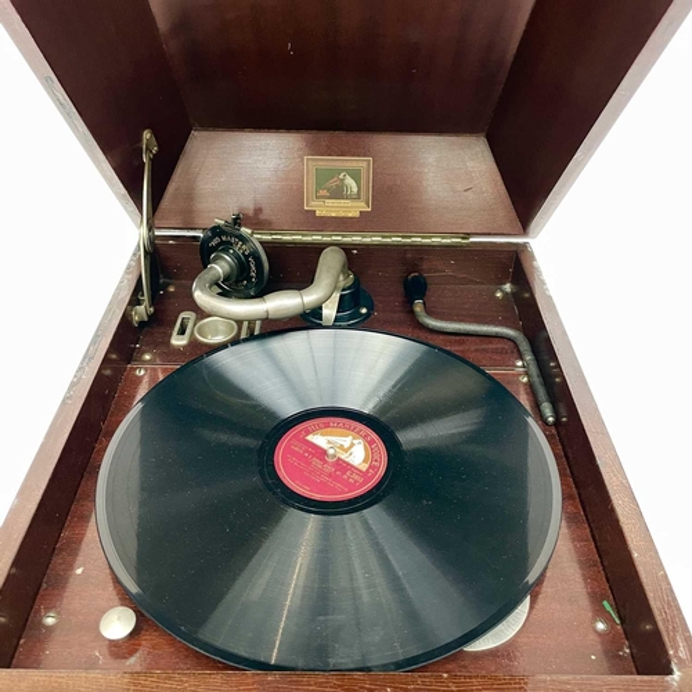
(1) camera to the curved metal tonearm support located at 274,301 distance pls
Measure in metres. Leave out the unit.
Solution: 0.717
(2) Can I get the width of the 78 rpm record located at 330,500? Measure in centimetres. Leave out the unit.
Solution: 30.5
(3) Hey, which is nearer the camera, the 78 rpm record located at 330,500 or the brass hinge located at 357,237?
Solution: 78 rpm record
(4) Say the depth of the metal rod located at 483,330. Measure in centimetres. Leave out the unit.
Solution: 77.4
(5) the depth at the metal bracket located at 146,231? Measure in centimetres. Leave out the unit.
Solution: 74.9
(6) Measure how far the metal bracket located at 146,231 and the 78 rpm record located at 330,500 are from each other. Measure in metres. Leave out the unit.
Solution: 0.277
